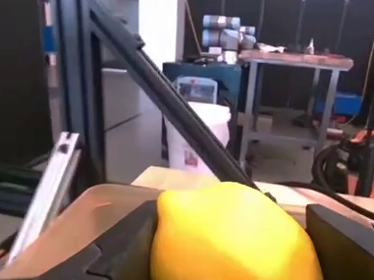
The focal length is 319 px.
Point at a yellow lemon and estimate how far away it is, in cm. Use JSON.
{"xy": [235, 254], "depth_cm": 8.1}
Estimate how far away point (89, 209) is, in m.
0.28
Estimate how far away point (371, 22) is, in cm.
267.2
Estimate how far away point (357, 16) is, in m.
2.67
